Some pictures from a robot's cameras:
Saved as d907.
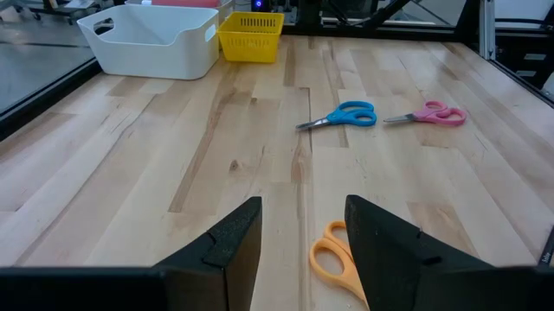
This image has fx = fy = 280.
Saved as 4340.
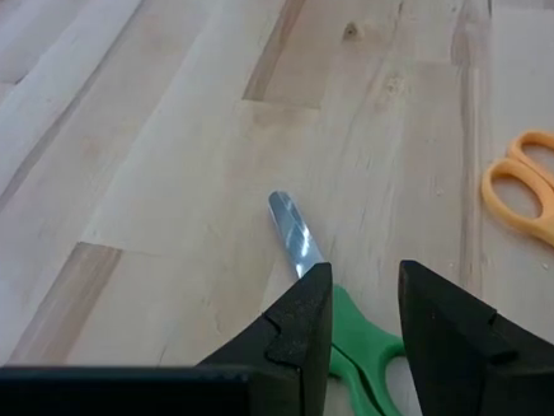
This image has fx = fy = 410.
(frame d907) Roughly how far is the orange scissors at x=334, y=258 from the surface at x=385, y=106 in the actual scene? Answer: 10.6 inches.
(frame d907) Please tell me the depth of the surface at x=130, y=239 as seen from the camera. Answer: 9.1 inches.
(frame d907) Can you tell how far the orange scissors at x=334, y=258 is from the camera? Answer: 8.7 inches.
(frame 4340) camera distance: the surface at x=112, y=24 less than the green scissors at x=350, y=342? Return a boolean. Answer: False
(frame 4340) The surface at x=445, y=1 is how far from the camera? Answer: 10.1 inches.
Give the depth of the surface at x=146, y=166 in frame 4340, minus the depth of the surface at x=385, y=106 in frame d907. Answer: -7.8 inches.
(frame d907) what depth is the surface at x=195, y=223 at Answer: 9.6 inches.
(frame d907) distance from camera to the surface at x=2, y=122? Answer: 13.1 inches.
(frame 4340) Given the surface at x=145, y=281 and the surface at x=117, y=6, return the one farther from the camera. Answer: The surface at x=117, y=6.
